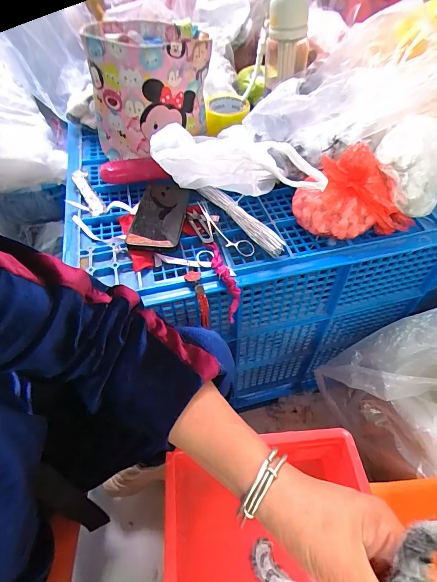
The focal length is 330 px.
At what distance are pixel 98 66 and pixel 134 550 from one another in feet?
2.954

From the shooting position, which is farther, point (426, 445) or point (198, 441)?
point (426, 445)

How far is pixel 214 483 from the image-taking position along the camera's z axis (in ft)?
1.534

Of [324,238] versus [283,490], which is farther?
[324,238]

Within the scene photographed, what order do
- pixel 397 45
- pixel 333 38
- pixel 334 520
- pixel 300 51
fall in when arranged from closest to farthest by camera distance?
pixel 334 520 → pixel 397 45 → pixel 300 51 → pixel 333 38

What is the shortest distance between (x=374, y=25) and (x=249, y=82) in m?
0.269

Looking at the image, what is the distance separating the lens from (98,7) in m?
0.681

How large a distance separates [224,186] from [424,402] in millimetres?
488

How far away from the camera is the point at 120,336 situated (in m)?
0.333

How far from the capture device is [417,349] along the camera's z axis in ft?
1.748

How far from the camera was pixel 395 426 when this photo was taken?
21.19 inches

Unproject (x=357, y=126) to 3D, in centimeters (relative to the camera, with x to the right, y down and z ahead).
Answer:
(20.7, -24.5, 49.4)

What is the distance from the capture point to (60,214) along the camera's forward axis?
0.911 m

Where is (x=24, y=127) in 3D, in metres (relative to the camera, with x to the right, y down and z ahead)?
(-0.463, -0.390, 0.792)

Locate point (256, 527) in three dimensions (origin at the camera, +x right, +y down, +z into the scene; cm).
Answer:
(5.0, 31.1, 43.7)

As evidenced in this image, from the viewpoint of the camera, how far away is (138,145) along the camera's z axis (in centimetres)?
59.0

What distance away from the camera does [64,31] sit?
0.613 m

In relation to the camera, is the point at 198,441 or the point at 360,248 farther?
the point at 360,248

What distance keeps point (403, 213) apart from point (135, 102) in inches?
17.94

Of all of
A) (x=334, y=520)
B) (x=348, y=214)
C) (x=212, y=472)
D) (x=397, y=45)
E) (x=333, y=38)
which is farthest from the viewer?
(x=333, y=38)

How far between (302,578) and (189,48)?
763 mm

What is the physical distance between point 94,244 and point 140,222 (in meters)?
0.235

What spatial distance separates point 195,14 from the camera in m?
0.716
